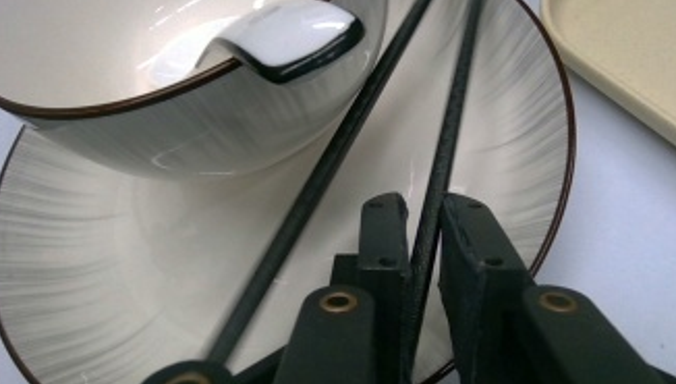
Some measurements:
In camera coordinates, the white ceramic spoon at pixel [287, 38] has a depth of 7.1cm.
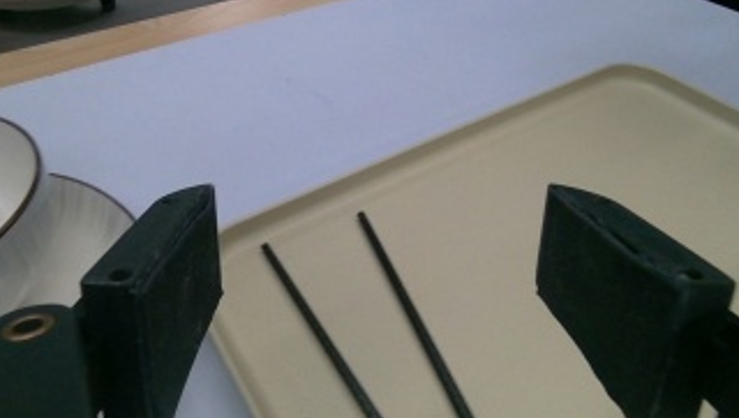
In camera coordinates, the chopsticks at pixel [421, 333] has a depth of 23.1cm.
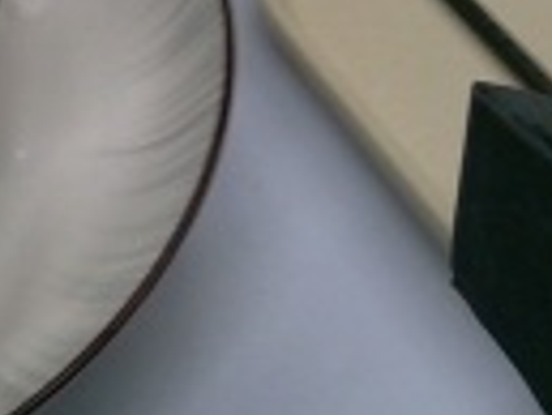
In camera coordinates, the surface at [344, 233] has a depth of 18.8cm.
